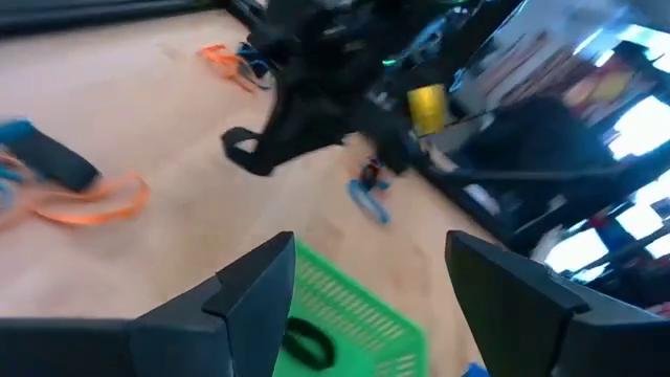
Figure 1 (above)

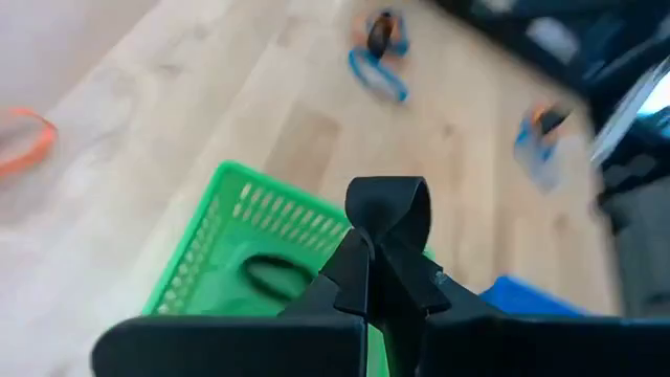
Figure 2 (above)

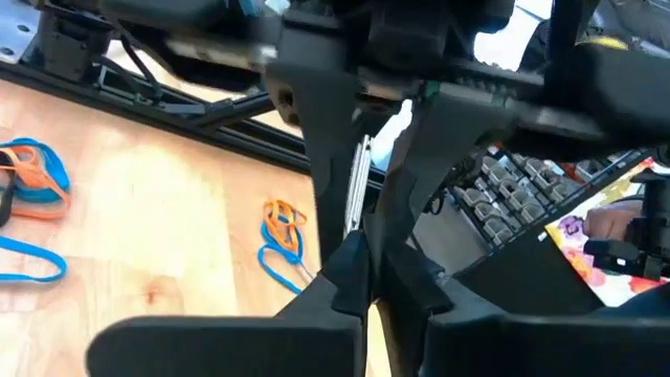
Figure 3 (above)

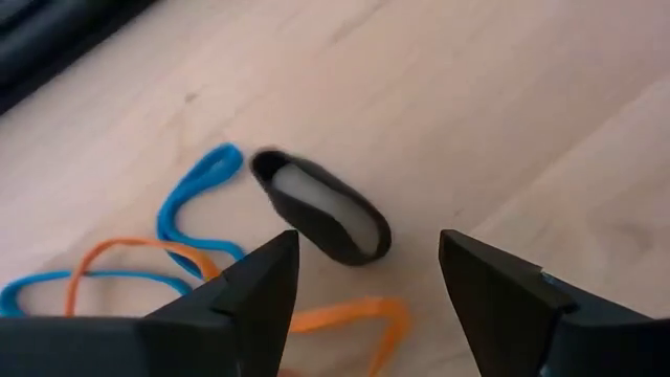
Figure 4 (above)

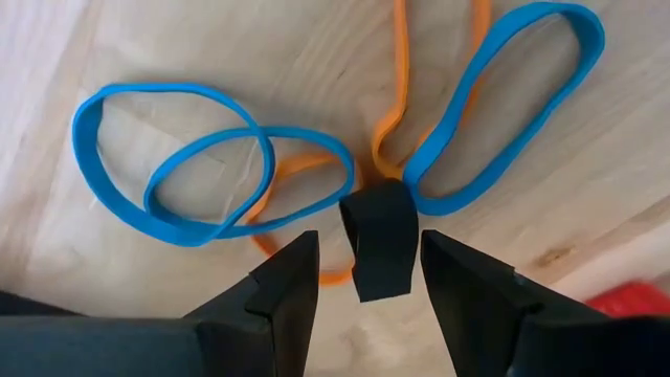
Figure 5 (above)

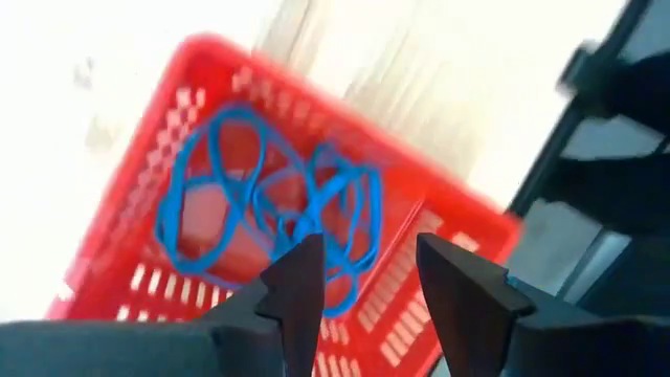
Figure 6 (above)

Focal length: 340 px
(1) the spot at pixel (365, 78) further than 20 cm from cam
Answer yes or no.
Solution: No.
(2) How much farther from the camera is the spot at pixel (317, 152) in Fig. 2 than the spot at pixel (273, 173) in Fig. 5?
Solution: 18.3 cm.
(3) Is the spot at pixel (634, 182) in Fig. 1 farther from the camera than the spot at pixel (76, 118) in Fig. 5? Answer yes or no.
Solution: Yes.
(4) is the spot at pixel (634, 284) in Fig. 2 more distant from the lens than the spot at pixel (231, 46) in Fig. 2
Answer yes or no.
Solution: Yes.
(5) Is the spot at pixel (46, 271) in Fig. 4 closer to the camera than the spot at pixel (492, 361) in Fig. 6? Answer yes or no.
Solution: No.
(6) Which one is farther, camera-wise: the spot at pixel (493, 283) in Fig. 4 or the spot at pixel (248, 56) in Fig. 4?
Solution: The spot at pixel (248, 56) in Fig. 4.
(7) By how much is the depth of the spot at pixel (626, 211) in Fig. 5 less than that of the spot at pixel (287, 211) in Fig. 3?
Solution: 31.1 cm.
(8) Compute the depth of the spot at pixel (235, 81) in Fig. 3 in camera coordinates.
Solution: Around 14.9 cm.
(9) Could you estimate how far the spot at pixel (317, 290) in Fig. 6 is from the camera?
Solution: Around 9.1 cm.
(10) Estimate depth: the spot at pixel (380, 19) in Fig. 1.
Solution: Around 23.9 cm.
